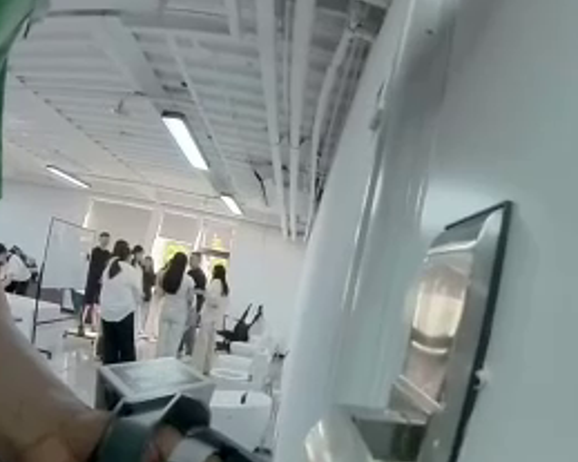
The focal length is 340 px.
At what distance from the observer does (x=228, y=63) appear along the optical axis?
7.265 feet

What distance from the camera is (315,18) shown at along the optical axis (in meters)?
1.500

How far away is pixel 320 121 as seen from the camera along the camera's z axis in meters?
2.329

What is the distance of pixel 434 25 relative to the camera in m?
0.359

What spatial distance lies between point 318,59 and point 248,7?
0.453 metres

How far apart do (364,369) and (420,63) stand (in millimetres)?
350

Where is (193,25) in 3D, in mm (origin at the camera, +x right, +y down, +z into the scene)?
(-538, -1113, 1779)

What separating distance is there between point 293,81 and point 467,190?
193.3 cm

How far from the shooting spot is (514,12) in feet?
0.630

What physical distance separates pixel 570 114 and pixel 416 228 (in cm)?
17.7

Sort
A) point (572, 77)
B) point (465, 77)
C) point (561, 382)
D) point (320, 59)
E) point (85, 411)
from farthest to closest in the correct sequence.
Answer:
point (320, 59) > point (465, 77) > point (85, 411) > point (572, 77) > point (561, 382)

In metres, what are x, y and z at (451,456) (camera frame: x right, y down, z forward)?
(0.078, 0.109, 0.127)

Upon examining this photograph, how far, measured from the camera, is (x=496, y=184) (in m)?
0.172

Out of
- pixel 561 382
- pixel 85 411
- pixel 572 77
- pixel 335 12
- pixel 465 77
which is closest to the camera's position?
pixel 561 382

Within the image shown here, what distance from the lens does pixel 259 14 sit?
146.1 centimetres

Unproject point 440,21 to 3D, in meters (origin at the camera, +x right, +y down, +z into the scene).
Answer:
(0.161, -0.250, 0.348)

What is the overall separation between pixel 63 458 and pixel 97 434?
0.093 ft

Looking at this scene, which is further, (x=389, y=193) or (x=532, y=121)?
(x=389, y=193)

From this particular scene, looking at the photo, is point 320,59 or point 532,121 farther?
point 320,59

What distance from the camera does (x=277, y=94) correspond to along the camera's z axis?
2.181m

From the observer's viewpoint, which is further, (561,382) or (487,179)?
(487,179)

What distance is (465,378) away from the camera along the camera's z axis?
5.53 inches

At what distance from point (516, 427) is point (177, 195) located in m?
4.532
